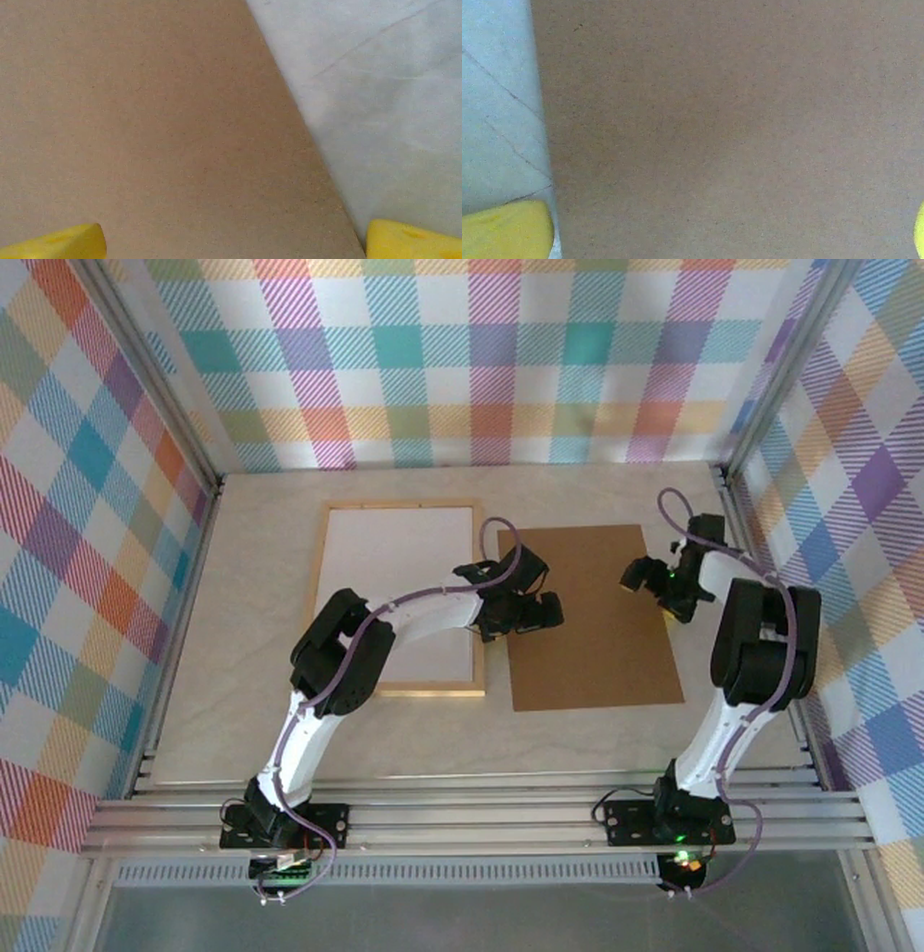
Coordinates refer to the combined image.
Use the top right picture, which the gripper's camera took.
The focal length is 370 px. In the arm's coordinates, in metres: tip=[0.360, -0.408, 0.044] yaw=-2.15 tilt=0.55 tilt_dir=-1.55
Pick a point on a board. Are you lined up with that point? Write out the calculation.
Board: at (753, 62)
Where the gripper would land: (705, 191)
Gap right in the image ≈ 0.016 m
Gap up in the image ≈ 0.038 m
Image right, in the arm's axes = (cos(yaw), sin(yaw)) = (cos(-2.15), sin(-2.15)) = (-0.547, -0.837)
Image up, in the arm's axes = (-sin(yaw), cos(yaw)) = (0.837, -0.547)
Move = gap right · image right + gap up · image up = 0.016 · (-0.547, -0.837) + 0.038 · (0.837, -0.547) = (0.023, -0.034) m
Target = tip + move = (0.360, -0.408) + (0.023, -0.034) = (0.383, -0.442) m
Distance to move = √(0.023² + (-0.034)²) = 0.041 m
Lined up (within 0.02 m)? 0.041 ≥ 0.02, so no
